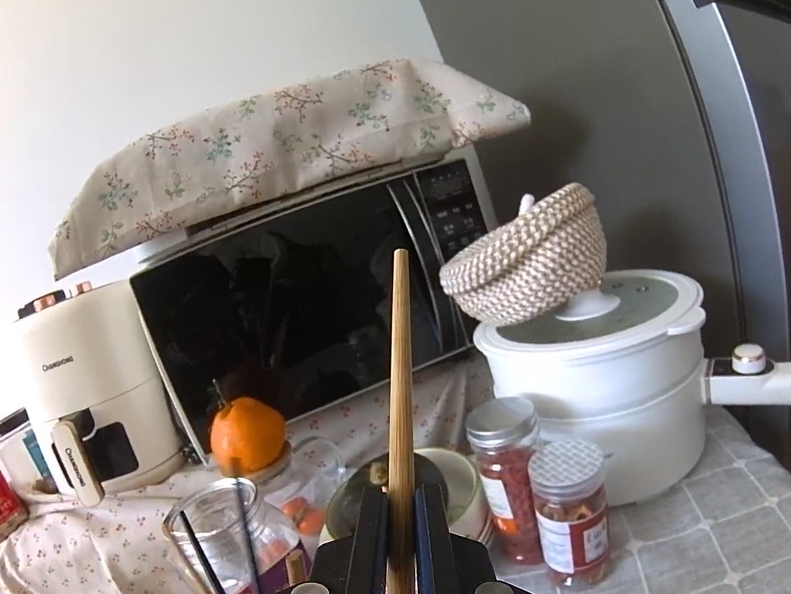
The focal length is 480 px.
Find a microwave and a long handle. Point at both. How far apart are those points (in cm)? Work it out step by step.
Microwave: at (271, 306), depth ≈ 55.4 cm
Long handle: at (790, 391), depth ≈ 32.7 cm
Offset across the image ≈ 51.9 cm
Depth offset = 55.4 − 32.7 = 22.7 cm
Distance = √(offset across the image² + depth offset²) = √(51.9² + 22.7²) = 56.6 cm
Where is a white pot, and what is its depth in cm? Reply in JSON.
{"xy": [613, 370], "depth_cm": 36.1}
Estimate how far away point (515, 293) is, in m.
0.415
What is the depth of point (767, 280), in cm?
41.1
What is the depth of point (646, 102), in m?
0.464
